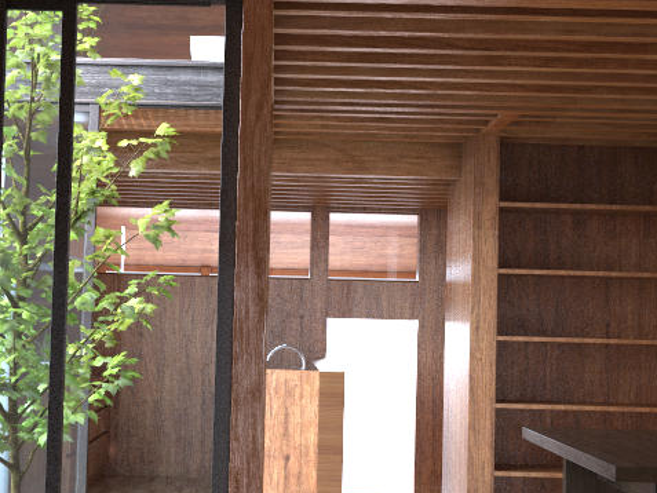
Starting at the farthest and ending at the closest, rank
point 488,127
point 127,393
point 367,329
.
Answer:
point 367,329, point 127,393, point 488,127

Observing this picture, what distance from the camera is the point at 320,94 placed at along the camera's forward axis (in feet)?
19.5

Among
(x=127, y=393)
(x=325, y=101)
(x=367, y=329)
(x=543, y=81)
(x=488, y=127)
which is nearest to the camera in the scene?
(x=543, y=81)

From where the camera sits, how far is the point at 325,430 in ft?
22.6

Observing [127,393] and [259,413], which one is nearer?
[259,413]

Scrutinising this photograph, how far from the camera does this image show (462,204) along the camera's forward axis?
734 centimetres

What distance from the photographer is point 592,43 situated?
16.0 ft

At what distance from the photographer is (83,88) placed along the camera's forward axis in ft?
20.0

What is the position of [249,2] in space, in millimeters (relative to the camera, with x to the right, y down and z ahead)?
(-260, -805, 4025)

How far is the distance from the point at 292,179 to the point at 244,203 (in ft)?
12.8

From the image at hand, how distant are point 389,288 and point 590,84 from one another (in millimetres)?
4146

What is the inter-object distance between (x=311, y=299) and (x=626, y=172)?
2.88m

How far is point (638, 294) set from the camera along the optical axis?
7371 millimetres

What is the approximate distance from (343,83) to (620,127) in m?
1.83

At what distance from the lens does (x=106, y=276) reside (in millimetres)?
9342

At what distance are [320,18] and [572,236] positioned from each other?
3.28 meters

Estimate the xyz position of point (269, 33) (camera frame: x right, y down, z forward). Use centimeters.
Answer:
(-20, -70, 402)

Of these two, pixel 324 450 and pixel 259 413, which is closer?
pixel 259 413

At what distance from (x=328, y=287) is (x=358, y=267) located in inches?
11.3

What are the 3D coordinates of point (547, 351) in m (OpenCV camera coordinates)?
(1.30, 0.63, 7.32)

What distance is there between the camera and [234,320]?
3.96 meters

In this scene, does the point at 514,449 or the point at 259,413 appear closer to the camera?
the point at 259,413

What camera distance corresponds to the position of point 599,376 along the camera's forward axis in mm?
7330
